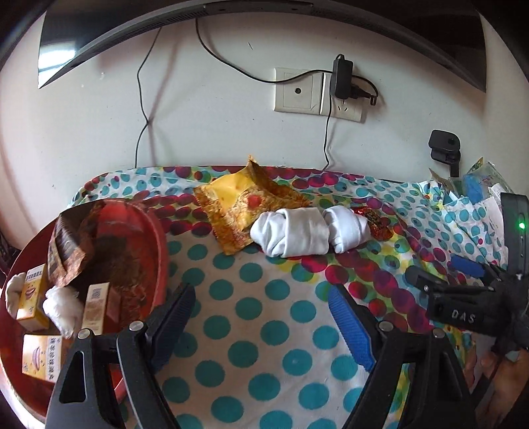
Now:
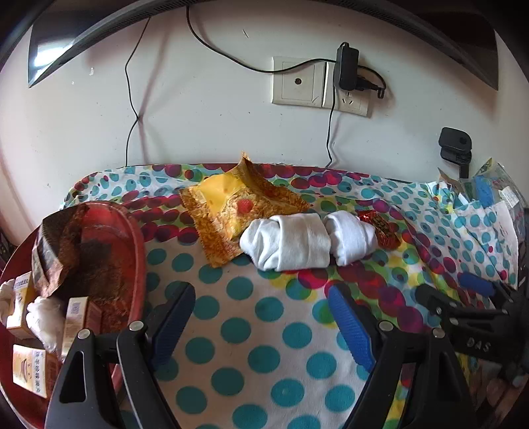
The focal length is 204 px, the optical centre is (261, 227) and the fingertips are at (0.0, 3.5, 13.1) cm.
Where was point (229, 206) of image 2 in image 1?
[240, 202]
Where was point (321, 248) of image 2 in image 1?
[321, 236]
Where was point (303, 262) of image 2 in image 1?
[305, 249]
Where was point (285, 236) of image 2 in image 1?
[290, 225]
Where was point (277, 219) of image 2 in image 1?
[283, 211]
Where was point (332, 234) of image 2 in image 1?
[330, 225]
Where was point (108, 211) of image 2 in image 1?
[124, 207]
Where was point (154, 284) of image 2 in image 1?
[172, 271]
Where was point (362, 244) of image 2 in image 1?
[356, 232]
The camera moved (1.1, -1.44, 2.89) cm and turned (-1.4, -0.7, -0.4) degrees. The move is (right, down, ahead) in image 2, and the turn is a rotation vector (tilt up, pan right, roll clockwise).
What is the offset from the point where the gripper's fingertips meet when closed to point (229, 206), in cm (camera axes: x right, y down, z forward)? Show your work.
In image 1: (240, 202)
Lens distortion: small
Corrected for the turn = (240, 202) rotated by (1.4, 0.7, 0.4) degrees = (243, 197)
Parallax in x = 243 − 229 = 14 px
Pixels from centre = 243 − 261 = -18 px
Depth = (focal length × move right − pixels from centre × move ahead) / parallax = (204 × 1.1 − (-18) × 2.89) / 14 = (224.4 − (-52.02)) / 14 = 276.42 / 14 = 19.7 cm
Right of the camera = (x − centre x) × depth / focal length = (229 − 261) × 19.7 / 204 = -3.1 cm
Down from the camera = (y − centre y) × depth / focal length = (206 − 227) × 19.7 / 204 = -2.0 cm
Offset = (right, down, depth) − fingertips = (-3.1, -2.0, 19.7) − (0.0, 3.5, 13.1) = (-3.1, -5.5, 6.6) cm
Would the fingertips close on that exact spot? no
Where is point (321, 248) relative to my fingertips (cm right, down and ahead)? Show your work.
In image 1: (321, 236)
Lens distortion: small
Corrected for the turn = (321, 236) rotated by (1.4, 0.7, 0.4) degrees = (324, 231)
Parallax in y = 231 − 248 = -17 px
Pixels from centre = 231 − 227 = 4 px
Depth = (focal length × move down − pixels from centre × move ahead) / parallax = (204 × (-1.44) − 4 × 2.89) / (-17) = (-293.76 − 11.56) / (-17) = -305.32 / (-17) = 18.0 cm
Right of the camera ≈ 5.5 cm
Down from the camera ≈ 1.9 cm
Offset = (right, down, depth) − fingertips = (5.5, 1.9, 18.0) − (0.0, 3.5, 13.1) = (5.5, -1.6, 4.9) cm
Would the fingertips close on that exact spot? no
